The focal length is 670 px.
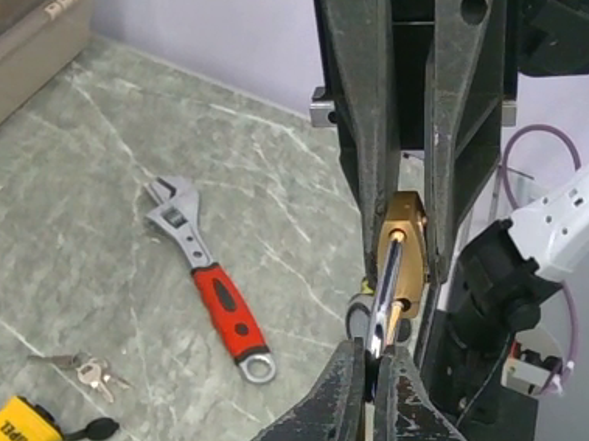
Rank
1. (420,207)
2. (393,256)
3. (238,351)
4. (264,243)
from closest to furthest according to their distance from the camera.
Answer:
(393,256)
(420,207)
(238,351)
(264,243)

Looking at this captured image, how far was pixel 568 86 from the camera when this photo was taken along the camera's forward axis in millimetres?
770

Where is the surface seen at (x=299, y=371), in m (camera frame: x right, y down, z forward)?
(0.006, 0.141, 0.622)

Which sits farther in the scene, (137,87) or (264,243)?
(137,87)

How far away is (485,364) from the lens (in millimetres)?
630

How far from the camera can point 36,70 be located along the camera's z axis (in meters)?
0.77

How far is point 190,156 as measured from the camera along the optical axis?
0.78 metres

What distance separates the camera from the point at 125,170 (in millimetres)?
749

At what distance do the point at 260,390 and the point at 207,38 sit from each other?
19.04 inches

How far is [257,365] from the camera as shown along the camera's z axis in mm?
614

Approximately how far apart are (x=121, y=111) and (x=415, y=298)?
2.246 ft

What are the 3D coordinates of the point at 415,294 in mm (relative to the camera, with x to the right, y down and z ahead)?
(32, 20, 175)

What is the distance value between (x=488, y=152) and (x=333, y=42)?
0.219 feet

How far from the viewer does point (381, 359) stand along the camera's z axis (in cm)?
12.6

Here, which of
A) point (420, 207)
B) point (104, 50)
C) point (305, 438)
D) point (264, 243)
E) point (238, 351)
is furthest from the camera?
point (104, 50)

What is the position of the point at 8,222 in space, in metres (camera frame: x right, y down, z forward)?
(-0.261, 0.005, 0.676)

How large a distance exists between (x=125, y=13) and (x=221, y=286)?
0.43 m

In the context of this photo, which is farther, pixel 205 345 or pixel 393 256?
pixel 205 345

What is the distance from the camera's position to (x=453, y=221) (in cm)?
20.2

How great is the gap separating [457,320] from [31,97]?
51.8 cm

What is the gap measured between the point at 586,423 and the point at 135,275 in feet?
1.54

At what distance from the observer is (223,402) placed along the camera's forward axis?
0.59 metres

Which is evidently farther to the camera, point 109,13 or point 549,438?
point 109,13
